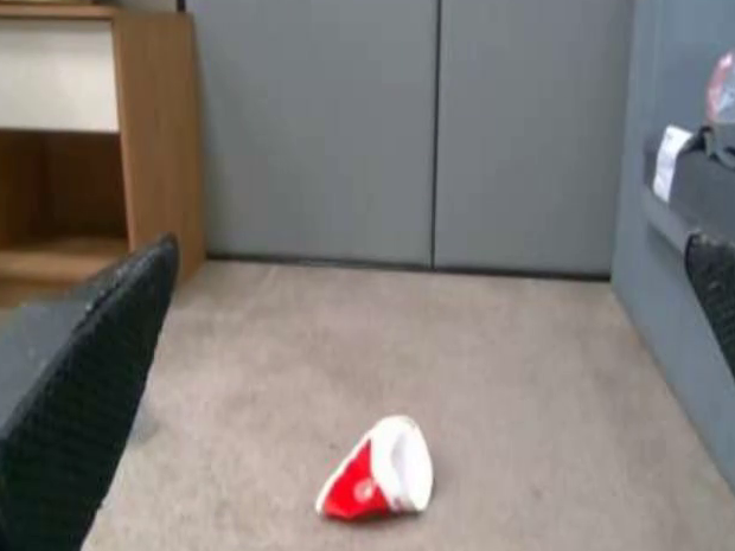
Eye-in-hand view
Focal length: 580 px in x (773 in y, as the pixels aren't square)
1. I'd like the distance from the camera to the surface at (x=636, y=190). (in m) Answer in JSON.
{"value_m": 1.02}
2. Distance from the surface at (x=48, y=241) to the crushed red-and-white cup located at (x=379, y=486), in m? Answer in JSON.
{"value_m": 0.96}
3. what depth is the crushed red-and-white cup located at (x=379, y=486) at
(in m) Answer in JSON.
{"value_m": 0.67}
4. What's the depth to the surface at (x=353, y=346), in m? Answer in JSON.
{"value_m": 1.03}
